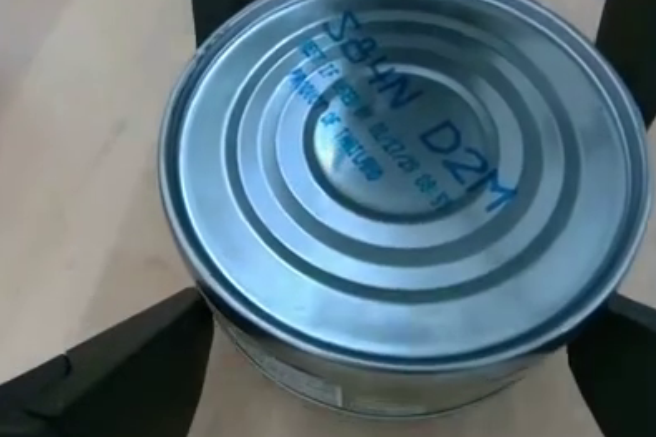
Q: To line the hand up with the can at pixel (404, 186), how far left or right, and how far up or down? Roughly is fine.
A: right 0 cm / up 3 cm
